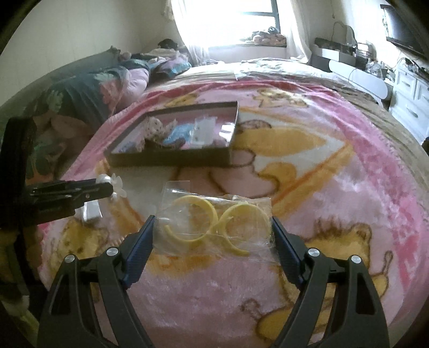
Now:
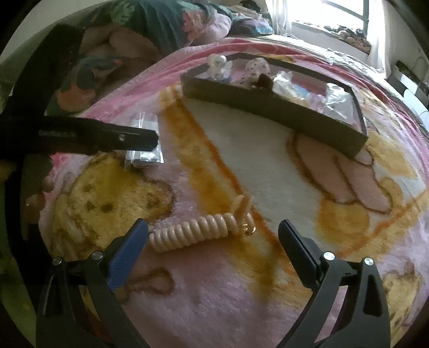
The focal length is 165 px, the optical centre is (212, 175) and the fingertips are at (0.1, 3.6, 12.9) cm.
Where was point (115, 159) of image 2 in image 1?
[78, 222]
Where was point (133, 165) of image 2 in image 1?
[87, 223]
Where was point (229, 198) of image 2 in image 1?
[134, 225]
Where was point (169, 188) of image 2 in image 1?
[106, 230]
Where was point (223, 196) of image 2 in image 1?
[131, 225]
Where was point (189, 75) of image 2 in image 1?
[109, 149]
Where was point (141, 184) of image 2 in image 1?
[93, 232]
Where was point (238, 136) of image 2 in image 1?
[139, 186]
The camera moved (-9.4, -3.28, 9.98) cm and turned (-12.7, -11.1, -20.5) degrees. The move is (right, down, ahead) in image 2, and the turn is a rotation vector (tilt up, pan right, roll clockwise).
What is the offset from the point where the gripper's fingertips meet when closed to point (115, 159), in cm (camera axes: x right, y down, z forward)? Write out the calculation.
Match in image 1: (78, 222)
Lens distortion: too large to triangulate
Depth by eye ≈ 17.5 cm
Right of the camera ≈ -11.8 cm
Down from the camera ≈ -2.0 cm
Offset = (right, down, depth) - fingertips = (-11.8, -2.0, 17.5) - (0.1, 3.6, 12.9) = (-11.9, -5.6, 4.6) cm
Would the fingertips close on that exact spot? no
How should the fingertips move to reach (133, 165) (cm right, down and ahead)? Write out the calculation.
Match in image 1: (87, 223)
Lens distortion: too large to triangulate
Depth by eye ≈ 15.8 cm
Right of the camera ≈ -8.3 cm
Down from the camera ≈ -1.1 cm
Offset = (right, down, depth) - fingertips = (-8.3, -1.1, 15.8) - (0.1, 3.6, 12.9) = (-8.4, -4.7, 2.9) cm
Would the fingertips close on that exact spot? no
